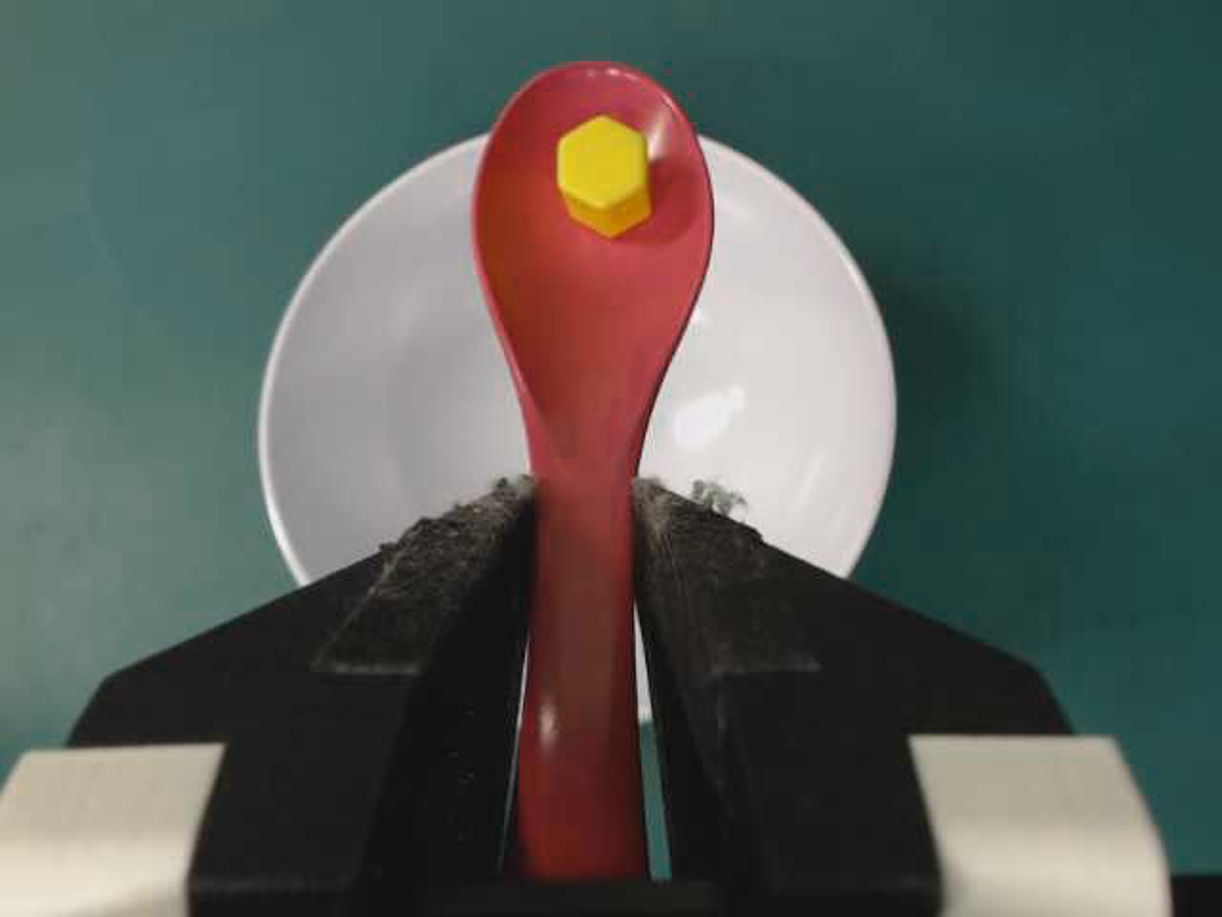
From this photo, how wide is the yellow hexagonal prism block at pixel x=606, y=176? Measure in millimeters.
13mm
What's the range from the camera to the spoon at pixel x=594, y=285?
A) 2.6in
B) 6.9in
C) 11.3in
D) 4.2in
B
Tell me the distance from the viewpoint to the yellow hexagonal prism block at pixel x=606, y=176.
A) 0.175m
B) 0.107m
A
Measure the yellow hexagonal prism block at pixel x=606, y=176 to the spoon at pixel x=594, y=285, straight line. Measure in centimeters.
1.5cm
